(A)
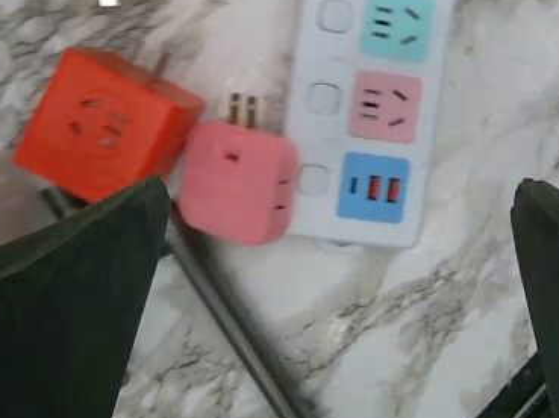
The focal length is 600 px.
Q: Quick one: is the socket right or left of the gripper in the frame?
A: right
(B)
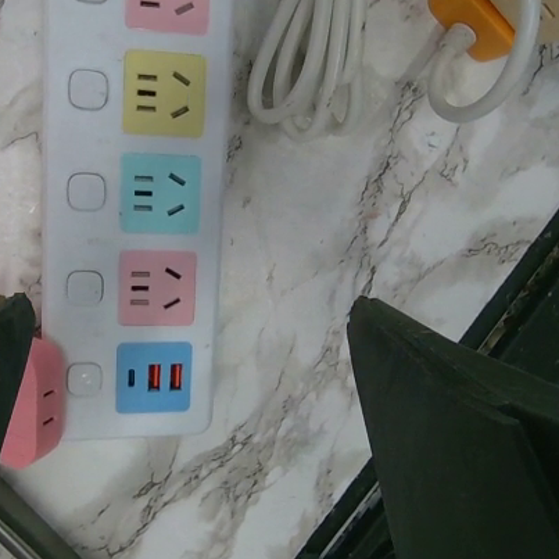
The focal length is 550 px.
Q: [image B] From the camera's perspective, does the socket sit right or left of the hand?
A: left
